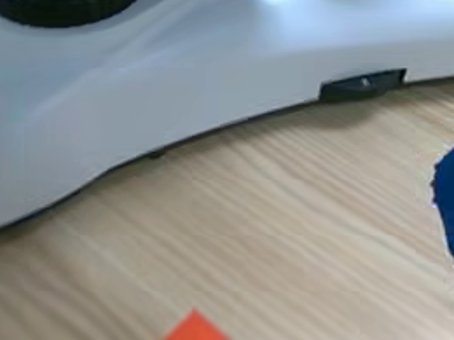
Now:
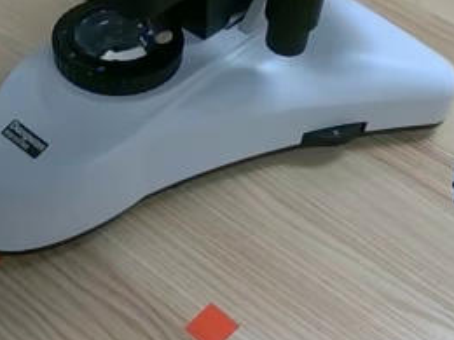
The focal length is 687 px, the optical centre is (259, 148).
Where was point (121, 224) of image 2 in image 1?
[81, 206]
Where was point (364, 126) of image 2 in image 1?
[402, 74]
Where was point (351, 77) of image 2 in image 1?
[384, 9]
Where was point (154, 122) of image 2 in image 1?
[110, 65]
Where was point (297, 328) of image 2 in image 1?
out of view
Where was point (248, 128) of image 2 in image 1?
[246, 76]
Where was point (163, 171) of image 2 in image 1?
[130, 135]
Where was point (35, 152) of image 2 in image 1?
out of view
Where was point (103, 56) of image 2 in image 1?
out of view
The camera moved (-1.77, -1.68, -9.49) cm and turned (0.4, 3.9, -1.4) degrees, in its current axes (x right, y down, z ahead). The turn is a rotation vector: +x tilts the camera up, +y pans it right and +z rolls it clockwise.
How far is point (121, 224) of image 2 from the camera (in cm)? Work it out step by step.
Match in image 1: (81, 206)
Lens distortion: small
With the camera's turn undone = (81, 206) rotated by (-0.4, -3.9, 1.4) degrees = (29, 207)
Parallax in x = 29 - 121 = -92 px
Pixels from centre = 29 - 259 = -230 px
Depth = (focal length × move right - pixels from centre × move ahead) / parallax = (687 × (-1.77) - (-230) × (-9.49)) / (-92) = (-1215.99 - 2182.7) / (-92) = -3398.69 / (-92) = 36.9 cm
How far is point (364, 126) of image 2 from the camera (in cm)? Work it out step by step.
Match in image 1: (402, 74)
Lens distortion: small
With the camera's turn undone = (402, 74) rotated by (-0.4, -3.9, 1.4) degrees = (355, 83)
Parallax in y = 83 - 126 = -43 px
Pixels from centre = 83 - 148 = -65 px
Depth = (focal length × move down - pixels from centre × move ahead) / parallax = (687 × (-1.68) - (-65) × (-9.49)) / (-43) = (-1154.16 - 616.85) / (-43) = -1771.01 / (-43) = 41.2 cm
